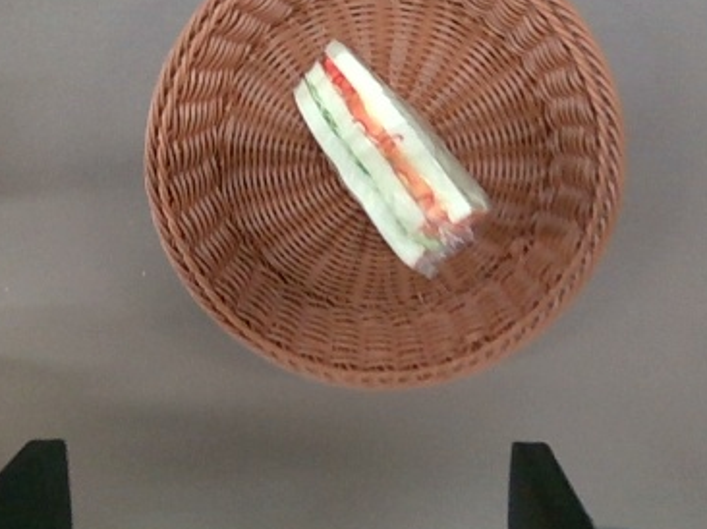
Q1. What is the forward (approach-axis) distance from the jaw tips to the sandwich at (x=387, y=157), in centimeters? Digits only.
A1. 25.7

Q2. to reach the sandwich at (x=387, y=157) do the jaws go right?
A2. Yes.

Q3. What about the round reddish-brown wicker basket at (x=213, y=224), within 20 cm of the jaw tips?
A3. No.

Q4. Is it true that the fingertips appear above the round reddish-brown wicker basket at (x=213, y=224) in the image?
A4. No.

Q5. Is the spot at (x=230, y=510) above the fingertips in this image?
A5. No.

